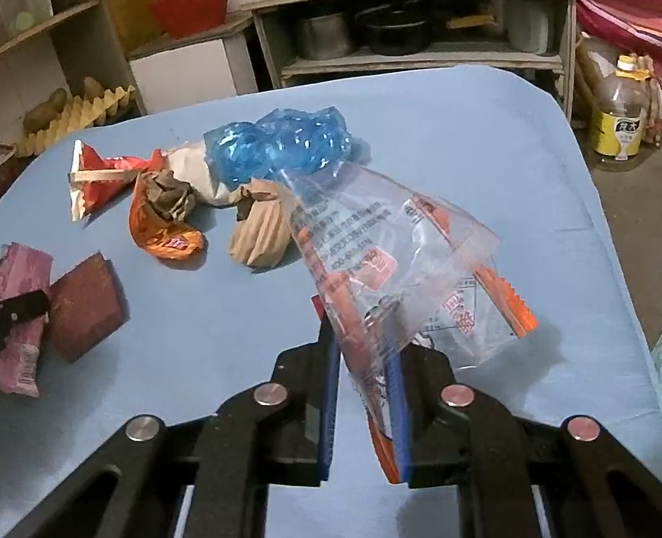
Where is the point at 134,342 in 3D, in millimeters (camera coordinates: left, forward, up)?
(129, 247, -51)

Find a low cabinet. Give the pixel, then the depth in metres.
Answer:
(417, 11), 0.840 metres

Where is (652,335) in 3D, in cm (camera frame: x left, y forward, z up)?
(-65.0, 65.1, -16.1)

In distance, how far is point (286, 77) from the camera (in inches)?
38.53

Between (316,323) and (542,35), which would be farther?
(542,35)

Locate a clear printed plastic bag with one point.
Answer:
(391,258)

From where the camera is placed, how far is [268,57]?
36.19 inches

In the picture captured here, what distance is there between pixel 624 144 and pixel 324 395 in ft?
4.030

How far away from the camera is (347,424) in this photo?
0.617ft

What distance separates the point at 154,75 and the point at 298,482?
3.579ft

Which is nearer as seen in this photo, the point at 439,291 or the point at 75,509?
the point at 75,509

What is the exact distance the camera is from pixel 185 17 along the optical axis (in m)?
0.821

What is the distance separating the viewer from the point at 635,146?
3.000 ft

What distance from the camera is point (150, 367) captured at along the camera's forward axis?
0.232 metres

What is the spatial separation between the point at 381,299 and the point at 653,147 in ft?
4.711

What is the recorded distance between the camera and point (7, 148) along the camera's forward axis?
0.681 meters

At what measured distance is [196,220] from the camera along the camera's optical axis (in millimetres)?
324

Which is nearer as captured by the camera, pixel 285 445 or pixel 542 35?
pixel 285 445

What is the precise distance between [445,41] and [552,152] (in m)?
0.753
